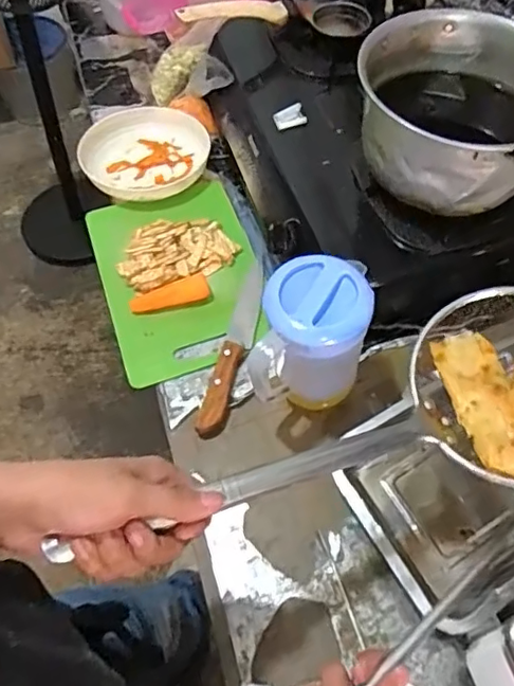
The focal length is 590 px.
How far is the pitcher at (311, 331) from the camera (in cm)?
63.2
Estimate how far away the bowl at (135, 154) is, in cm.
92.9
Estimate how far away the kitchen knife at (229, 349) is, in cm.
73.6
